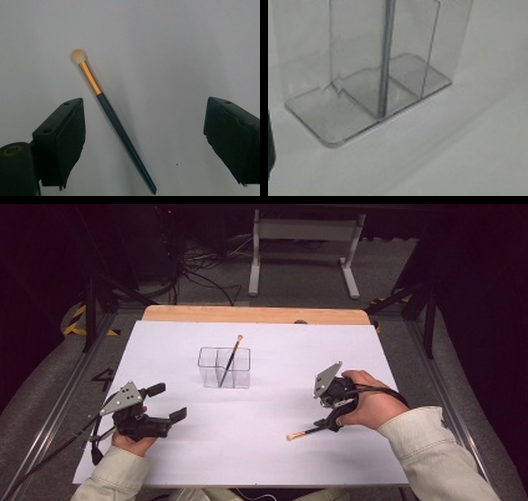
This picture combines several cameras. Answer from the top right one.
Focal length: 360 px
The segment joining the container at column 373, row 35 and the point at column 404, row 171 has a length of 85 mm.
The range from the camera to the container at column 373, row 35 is 203 mm.
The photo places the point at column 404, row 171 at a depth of 222 mm.
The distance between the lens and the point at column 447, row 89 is 298 mm.
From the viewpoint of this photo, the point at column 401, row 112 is 267 mm away.
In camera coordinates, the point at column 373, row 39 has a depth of 204 mm.
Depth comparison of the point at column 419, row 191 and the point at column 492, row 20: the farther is the point at column 492, row 20.
